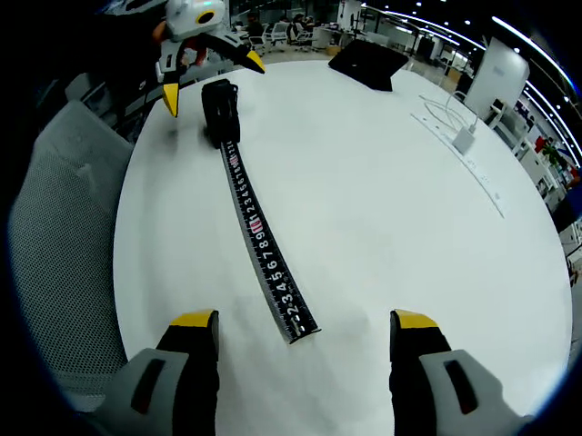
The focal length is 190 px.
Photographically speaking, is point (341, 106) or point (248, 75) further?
point (248, 75)

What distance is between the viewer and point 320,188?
0.208m

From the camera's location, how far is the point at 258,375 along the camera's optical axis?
11.7 cm

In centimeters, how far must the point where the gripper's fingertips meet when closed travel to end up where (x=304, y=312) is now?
0.6

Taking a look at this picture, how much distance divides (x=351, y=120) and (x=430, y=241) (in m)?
0.229

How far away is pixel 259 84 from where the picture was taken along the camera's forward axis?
0.366 m

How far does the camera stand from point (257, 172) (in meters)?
0.218

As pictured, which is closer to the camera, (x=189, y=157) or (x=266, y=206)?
(x=266, y=206)

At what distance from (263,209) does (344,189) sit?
0.091 m

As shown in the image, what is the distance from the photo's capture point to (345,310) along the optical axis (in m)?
0.147

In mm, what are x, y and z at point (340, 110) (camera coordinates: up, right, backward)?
(206, 76, -302)

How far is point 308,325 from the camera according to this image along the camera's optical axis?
0.126m

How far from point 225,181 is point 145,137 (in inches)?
11.00

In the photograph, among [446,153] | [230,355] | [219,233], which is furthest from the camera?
[446,153]

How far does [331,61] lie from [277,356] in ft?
2.373

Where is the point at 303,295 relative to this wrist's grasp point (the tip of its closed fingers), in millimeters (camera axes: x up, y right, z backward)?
(2, 0, -27)

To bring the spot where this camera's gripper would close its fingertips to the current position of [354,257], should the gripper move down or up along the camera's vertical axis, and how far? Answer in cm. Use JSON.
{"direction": "up", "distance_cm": 3.1}

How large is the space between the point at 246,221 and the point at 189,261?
7.0 centimetres

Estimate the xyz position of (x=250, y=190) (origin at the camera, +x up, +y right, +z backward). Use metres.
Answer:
(0.034, -0.049, -0.190)

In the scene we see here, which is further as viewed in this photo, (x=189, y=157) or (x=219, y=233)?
(x=189, y=157)

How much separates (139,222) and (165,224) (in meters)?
0.050

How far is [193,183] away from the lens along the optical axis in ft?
0.689

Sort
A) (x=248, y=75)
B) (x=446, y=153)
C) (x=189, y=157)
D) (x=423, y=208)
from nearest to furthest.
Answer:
(x=423, y=208) → (x=189, y=157) → (x=446, y=153) → (x=248, y=75)

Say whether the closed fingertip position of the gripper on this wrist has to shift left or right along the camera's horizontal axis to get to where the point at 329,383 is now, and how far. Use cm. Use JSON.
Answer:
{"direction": "right", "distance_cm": 2.1}

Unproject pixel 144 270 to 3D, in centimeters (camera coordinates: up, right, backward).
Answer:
(-5.0, -16.5, -15.3)

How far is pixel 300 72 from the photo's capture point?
424 millimetres

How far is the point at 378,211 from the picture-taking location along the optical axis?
0.646 ft
